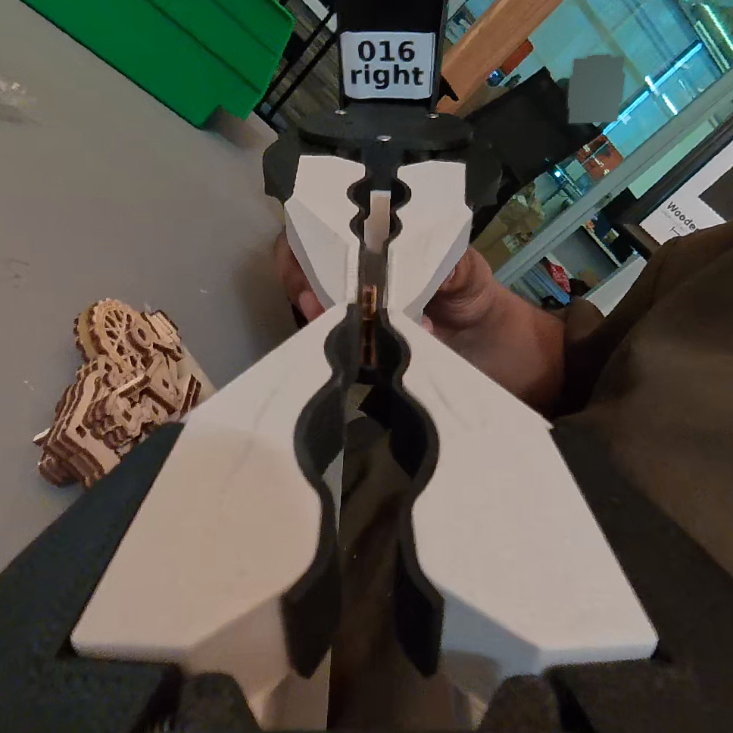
* **farther item, pixel [24, 605] vs pixel [346, 204]:** Pixel [346, 204]
* **farther item, pixel [216, 363] vs pixel [398, 665]:** Pixel [216, 363]
* **farther item, pixel [193, 29] vs pixel [620, 419]:** Pixel [193, 29]
